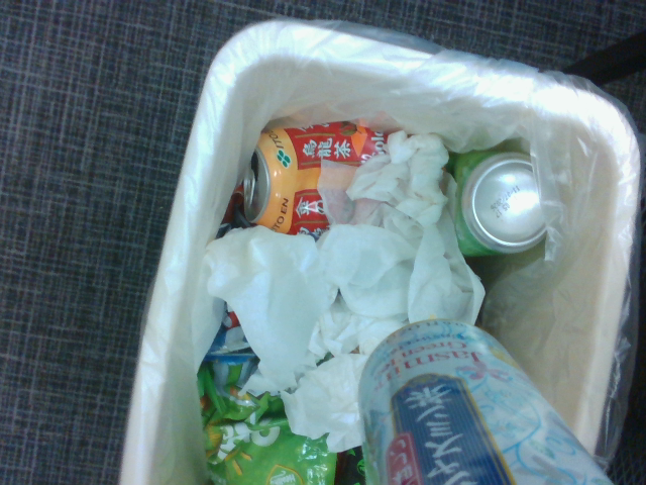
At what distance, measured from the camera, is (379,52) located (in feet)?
0.814

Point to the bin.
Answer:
(187, 254)

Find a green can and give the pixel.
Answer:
[500,207]

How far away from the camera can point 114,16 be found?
0.340 m

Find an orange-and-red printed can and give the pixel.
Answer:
(298, 177)

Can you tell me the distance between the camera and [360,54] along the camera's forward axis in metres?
0.247

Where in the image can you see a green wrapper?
[253,449]
